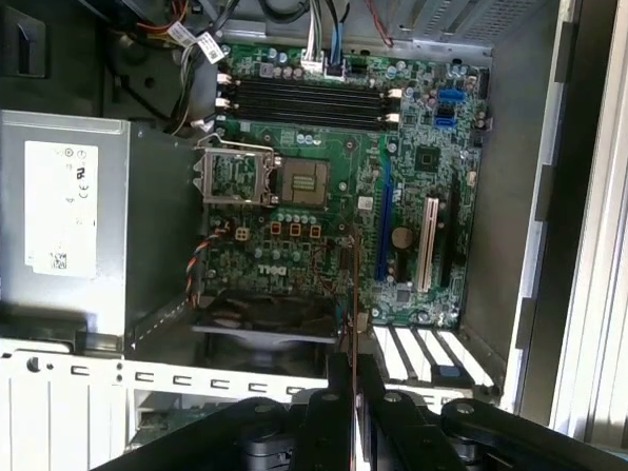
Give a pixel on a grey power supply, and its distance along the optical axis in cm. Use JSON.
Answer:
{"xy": [59, 207], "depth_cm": 24.8}

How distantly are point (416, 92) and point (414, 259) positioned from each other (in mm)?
152

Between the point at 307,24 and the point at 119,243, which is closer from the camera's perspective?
the point at 119,243

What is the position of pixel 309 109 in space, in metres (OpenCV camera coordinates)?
(-0.004, -0.112, 0.371)

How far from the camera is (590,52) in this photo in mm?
219

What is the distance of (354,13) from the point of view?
0.370m

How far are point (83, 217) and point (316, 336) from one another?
15.6 centimetres

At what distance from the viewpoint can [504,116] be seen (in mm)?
336

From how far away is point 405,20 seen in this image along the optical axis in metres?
0.335

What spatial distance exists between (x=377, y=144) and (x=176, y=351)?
240 millimetres

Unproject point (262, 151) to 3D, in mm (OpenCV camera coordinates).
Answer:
(-46, -76, 378)

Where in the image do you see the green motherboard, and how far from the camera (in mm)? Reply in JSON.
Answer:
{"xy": [302, 207], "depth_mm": 386}

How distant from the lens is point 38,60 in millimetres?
241

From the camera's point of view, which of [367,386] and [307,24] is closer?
[367,386]

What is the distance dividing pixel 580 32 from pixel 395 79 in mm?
169

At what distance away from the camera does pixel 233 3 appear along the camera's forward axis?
335 millimetres

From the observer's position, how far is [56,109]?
1.035 feet

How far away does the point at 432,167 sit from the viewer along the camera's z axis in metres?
0.377

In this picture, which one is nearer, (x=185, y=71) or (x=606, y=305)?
(x=185, y=71)
